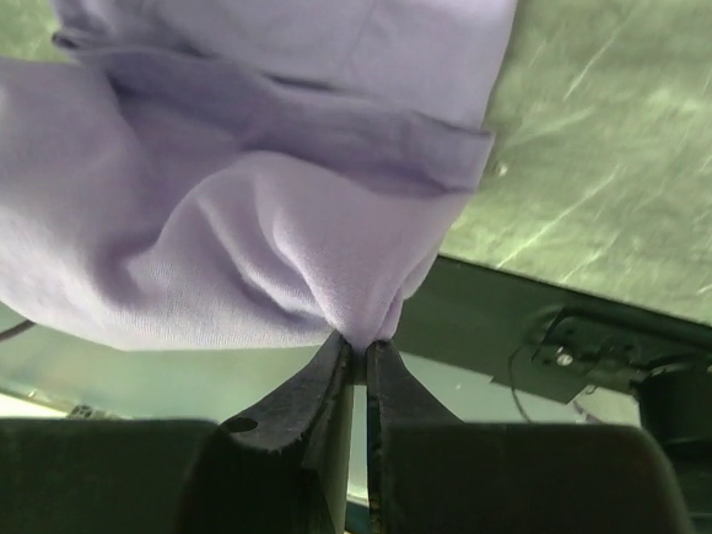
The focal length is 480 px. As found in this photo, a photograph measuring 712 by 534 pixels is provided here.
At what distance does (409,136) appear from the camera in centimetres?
23.4

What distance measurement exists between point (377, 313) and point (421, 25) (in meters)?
0.14

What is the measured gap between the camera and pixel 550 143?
238 mm

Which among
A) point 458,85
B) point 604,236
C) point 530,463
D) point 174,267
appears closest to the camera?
point 530,463

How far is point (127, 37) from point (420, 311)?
24.6 cm

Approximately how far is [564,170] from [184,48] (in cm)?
20.2

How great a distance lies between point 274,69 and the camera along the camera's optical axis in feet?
0.78

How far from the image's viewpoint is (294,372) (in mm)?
486

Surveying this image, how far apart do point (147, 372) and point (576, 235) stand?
51.7cm

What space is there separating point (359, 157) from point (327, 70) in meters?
0.04

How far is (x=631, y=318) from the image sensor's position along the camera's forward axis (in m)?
0.31

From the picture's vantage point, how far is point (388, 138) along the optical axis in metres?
0.24

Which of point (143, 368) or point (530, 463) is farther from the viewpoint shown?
point (143, 368)

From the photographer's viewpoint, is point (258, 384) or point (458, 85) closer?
point (458, 85)

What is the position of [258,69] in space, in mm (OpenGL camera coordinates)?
(-48, 97, -241)

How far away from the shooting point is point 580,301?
310mm

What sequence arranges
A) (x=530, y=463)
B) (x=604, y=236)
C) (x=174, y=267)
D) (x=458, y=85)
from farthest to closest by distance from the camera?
(x=604, y=236) → (x=458, y=85) → (x=174, y=267) → (x=530, y=463)

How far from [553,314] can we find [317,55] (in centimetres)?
22.4

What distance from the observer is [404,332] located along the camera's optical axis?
0.38 meters

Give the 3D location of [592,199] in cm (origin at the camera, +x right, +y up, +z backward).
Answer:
(12.7, 3.6, -25.4)

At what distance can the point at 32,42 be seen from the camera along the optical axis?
11.27 inches

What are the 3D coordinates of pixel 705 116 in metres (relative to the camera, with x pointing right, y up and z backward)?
(0.156, 0.068, -0.208)

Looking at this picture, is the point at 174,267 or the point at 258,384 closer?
the point at 174,267
